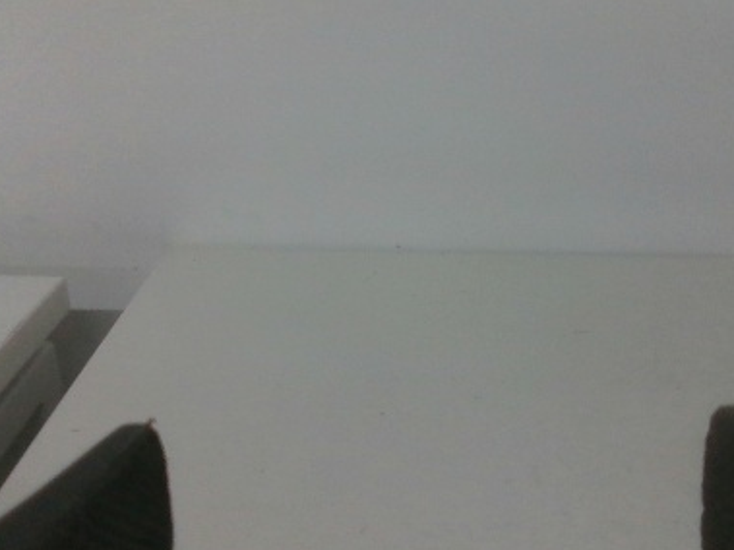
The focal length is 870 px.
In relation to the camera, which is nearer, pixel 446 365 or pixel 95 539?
pixel 95 539

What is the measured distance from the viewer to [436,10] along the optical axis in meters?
0.57

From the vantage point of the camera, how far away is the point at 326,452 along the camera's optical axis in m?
0.43

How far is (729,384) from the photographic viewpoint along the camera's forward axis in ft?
1.56

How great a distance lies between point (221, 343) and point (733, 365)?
0.983 feet

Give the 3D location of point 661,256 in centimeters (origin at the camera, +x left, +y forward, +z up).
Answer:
(-21.3, 62.4, 1.3)

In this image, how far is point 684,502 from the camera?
1.290ft

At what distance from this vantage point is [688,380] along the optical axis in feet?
1.58

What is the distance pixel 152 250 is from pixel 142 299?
0.302ft

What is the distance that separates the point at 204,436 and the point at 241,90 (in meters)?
0.26

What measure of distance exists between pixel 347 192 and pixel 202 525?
0.30m

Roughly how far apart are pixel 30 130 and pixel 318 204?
21.0 centimetres

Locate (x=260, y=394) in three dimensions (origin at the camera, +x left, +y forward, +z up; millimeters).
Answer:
(58, 483, -65)

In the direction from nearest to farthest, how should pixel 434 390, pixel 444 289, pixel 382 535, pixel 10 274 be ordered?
pixel 382 535 → pixel 434 390 → pixel 444 289 → pixel 10 274

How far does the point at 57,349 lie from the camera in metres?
0.62

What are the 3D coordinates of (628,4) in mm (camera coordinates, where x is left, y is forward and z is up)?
(-169, 557, 175)

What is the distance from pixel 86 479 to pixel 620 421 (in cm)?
39.0

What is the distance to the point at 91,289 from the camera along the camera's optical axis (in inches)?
27.46

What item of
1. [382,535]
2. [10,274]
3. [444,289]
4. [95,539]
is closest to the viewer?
[95,539]

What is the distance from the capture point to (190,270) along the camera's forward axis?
63.0 cm

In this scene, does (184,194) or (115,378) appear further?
(184,194)

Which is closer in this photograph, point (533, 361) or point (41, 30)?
point (533, 361)

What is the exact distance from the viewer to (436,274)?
60.9 cm
